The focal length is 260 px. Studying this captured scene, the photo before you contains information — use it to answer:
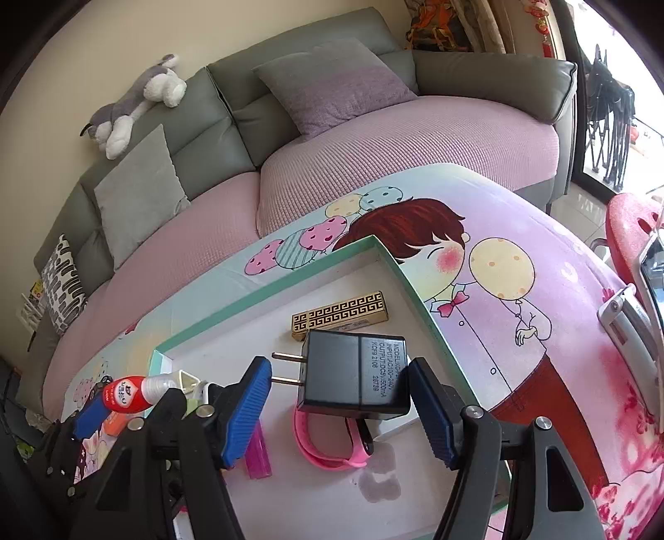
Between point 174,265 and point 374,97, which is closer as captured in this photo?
point 174,265

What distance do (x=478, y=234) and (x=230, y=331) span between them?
10.74 inches

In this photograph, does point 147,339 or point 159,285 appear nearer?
point 147,339

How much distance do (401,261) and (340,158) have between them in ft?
1.064

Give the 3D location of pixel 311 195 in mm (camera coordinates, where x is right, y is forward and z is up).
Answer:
(-45, 423, 171)

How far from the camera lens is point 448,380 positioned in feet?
0.495

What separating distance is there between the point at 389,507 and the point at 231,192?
75.2cm

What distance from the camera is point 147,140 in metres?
0.613

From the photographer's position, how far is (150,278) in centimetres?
48.3

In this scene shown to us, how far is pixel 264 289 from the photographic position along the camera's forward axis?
0.786 ft

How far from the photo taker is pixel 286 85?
1.928ft

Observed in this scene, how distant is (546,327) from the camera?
0.138 metres

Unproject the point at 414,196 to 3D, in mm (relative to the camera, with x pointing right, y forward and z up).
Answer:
(94, 283, 117)

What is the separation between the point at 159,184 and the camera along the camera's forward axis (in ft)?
2.114

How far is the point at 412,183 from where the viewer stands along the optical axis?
308 millimetres

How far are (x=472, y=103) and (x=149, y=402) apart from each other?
848mm

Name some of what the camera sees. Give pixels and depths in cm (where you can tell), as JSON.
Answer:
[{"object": "black plug adapter", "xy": [357, 378], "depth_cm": 10.9}, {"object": "phone", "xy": [631, 323]}]

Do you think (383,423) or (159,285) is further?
(159,285)
